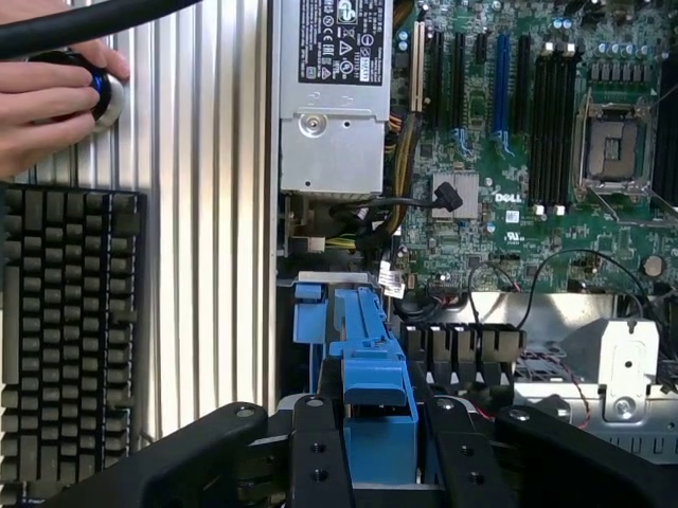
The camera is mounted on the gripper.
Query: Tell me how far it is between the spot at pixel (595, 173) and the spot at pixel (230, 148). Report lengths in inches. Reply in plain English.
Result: Straight-line distance, the spot at pixel (595, 173) to the spot at pixel (230, 148): 14.2 in.
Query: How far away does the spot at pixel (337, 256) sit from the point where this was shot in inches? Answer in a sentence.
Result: In camera coordinates, the spot at pixel (337, 256) has a depth of 13.5 in.
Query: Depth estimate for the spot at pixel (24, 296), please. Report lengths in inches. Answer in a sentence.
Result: The spot at pixel (24, 296) lies at roughly 15.5 in from the camera.
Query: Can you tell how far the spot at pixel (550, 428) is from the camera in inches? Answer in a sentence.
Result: The camera depth at the spot at pixel (550, 428) is 3.8 in.
